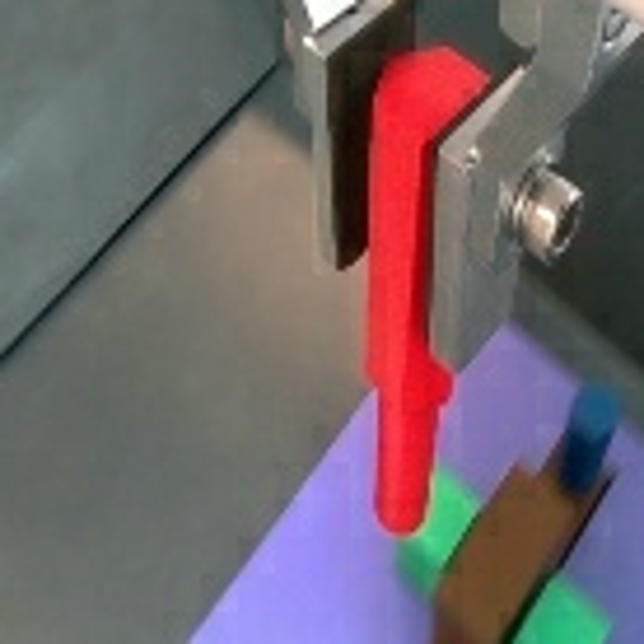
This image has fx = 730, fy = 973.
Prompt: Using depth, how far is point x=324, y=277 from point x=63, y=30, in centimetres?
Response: 22.8

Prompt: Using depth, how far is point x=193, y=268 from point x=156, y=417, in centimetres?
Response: 9.3

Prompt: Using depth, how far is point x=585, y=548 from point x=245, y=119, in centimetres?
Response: 36.9

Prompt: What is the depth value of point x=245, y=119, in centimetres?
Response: 60.0

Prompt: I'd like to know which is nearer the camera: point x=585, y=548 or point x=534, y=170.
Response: point x=534, y=170

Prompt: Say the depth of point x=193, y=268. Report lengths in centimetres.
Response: 54.6

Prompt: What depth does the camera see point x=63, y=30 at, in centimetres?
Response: 54.8

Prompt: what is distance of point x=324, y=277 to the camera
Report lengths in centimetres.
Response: 52.9

